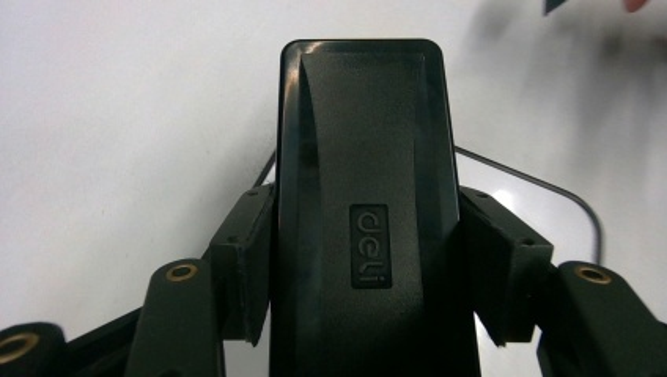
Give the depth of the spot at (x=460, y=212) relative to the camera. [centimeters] approx. 8.3cm
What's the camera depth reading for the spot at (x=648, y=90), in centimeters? approx. 21.8cm
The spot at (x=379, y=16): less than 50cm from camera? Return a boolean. true
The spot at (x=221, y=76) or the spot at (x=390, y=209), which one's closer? the spot at (x=390, y=209)
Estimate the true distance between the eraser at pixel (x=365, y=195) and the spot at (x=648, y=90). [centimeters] approx. 24.5cm
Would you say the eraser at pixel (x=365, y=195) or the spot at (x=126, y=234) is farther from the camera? the spot at (x=126, y=234)
